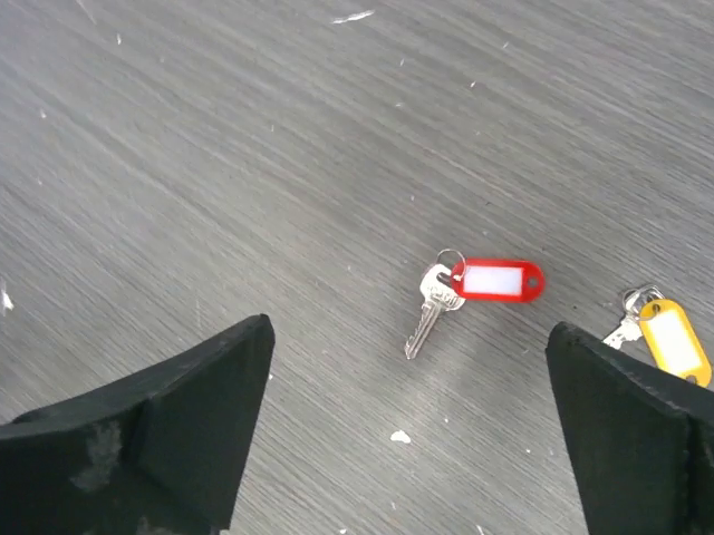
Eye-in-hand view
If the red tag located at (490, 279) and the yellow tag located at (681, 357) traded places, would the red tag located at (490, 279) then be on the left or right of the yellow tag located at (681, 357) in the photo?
right
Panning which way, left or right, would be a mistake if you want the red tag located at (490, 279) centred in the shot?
left
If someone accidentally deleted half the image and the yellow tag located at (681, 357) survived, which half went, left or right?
left
